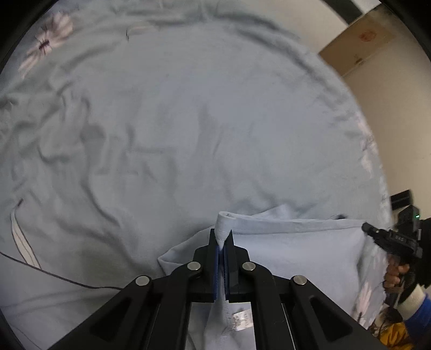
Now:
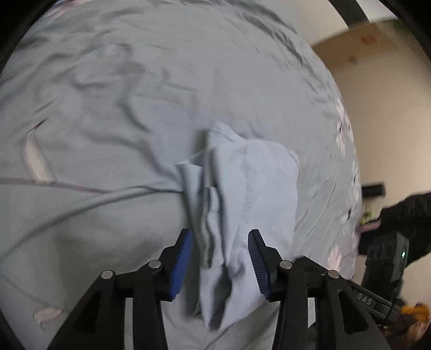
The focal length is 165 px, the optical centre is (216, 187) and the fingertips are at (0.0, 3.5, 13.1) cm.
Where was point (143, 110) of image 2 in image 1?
[105, 193]
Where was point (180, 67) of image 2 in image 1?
[151, 118]
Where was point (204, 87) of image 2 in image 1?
[185, 142]
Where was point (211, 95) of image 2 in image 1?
[196, 152]
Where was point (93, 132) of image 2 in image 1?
[62, 219]
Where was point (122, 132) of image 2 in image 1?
[89, 222]
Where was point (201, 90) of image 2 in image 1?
[180, 148]
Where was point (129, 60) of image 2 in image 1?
[88, 122]
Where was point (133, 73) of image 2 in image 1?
[93, 140]
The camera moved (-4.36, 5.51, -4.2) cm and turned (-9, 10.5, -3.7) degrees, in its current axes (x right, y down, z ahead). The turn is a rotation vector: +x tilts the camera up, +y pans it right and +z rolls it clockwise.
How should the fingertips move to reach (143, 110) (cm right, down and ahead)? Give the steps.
In image 1: (105, 193)
Lens distortion: too large to triangulate
Depth ~ 14.5 cm
Right of the camera ~ -7.6 cm
Down from the camera ~ -7.9 cm
From the fingertips = (right, down, depth) - fingertips = (-7.6, -7.9, 14.5) - (0.0, 3.5, 13.1) = (-7.6, -11.4, 1.4) cm
Between the fingers? no
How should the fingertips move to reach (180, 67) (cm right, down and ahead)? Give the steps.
In image 1: (151, 118)
Lens distortion: significant, but it mostly cancels in the depth
With the camera's turn undone = (151, 118) rotated by (9, -10.5, 3.7) degrees = (111, 70)
Parallax in x = 111 - 180 = -69 px
Pixels from centre = 111 - 216 = -105 px
Depth = (focal length * move right - pixels from centre * move ahead) / parallax = (165 * (-4.36) - (-105) * (-4.2)) / (-69) = (-719.4 - 441) / (-69) = -1160.4 / (-69) = 16.8 cm
Right of the camera ~ -4.7 cm
Down from the camera ~ -15.4 cm
From the fingertips = (right, down, depth) - fingertips = (-4.7, -15.4, 16.8) - (0.0, 3.5, 13.1) = (-4.7, -18.9, 3.7) cm
Between the fingers? no
